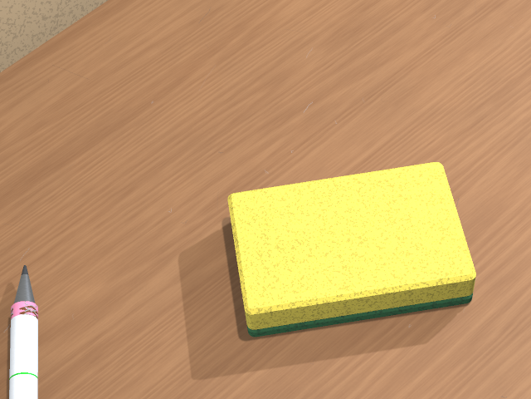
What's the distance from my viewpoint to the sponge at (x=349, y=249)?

52.0 centimetres

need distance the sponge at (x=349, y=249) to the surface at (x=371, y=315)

3.3 centimetres

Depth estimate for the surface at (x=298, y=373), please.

51.0 centimetres

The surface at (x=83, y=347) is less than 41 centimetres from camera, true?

No

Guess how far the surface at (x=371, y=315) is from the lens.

52.1 centimetres

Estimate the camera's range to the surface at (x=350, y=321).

52.2 centimetres

